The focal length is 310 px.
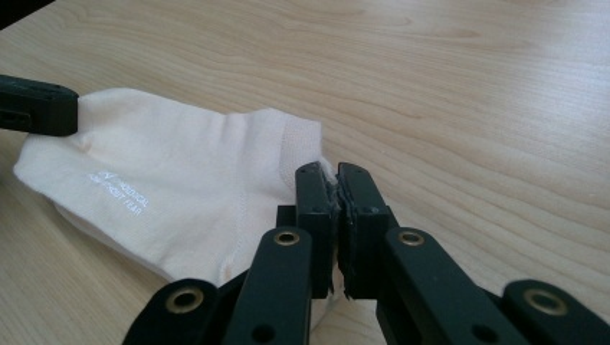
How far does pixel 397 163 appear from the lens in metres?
0.169

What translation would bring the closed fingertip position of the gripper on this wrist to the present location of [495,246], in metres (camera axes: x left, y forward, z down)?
(-0.075, 0.024, 0.026)

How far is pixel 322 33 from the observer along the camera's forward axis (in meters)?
0.253

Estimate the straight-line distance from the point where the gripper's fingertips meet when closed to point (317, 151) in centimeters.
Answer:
1.5

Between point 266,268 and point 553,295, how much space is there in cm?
5.2

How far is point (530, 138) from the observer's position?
0.165 m

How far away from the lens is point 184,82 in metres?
0.244

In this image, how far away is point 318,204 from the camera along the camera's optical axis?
0.263 ft

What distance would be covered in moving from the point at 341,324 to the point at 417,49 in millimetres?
189

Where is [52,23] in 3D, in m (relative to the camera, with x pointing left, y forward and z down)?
(0.284, 0.350, -0.168)

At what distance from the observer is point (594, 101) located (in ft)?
0.567

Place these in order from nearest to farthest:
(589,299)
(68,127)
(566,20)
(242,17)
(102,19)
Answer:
(589,299) < (68,127) < (566,20) < (242,17) < (102,19)

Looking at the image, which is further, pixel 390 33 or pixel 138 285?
pixel 390 33

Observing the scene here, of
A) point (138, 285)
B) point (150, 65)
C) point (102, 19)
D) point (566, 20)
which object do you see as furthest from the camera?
point (102, 19)

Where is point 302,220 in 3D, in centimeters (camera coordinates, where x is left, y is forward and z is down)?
(0.0, 7.7, 1.2)

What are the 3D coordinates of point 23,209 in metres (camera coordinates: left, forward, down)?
(0.174, 0.192, 0.023)

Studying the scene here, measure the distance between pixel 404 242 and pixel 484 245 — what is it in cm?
8.9

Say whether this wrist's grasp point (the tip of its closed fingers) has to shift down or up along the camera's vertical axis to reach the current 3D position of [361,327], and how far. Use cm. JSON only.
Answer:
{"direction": "down", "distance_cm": 5.6}

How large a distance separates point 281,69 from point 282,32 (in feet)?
0.169

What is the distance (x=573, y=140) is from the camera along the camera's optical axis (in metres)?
0.161

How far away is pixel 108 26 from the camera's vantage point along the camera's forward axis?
0.325 metres

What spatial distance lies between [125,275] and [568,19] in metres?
0.322

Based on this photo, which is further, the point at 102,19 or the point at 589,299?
the point at 102,19

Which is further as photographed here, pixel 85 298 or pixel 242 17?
pixel 242 17

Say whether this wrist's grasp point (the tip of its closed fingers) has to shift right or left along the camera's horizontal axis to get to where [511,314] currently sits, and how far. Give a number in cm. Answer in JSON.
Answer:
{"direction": "right", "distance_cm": 2.8}

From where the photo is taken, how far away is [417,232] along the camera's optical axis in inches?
2.93

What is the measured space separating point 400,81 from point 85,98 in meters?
0.191
